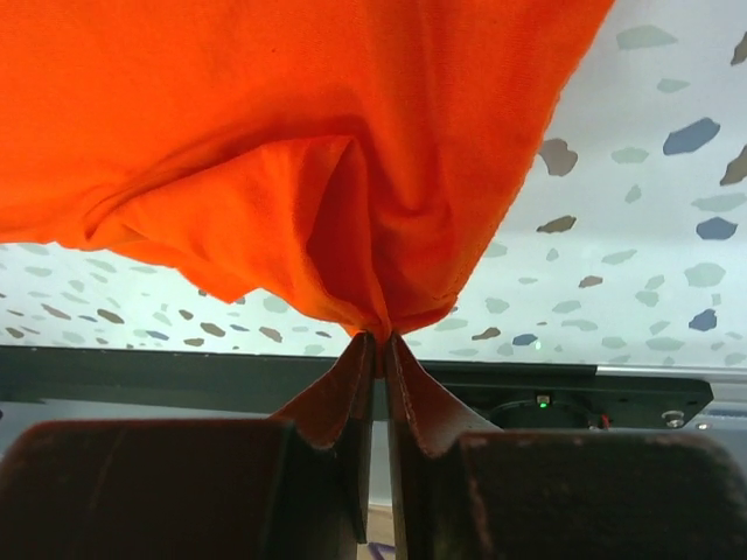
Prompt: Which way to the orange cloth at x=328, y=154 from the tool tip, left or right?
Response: Left.

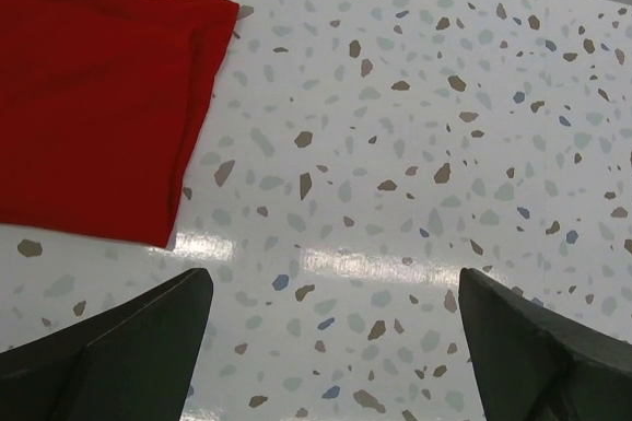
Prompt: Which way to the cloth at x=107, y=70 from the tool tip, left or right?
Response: Left.

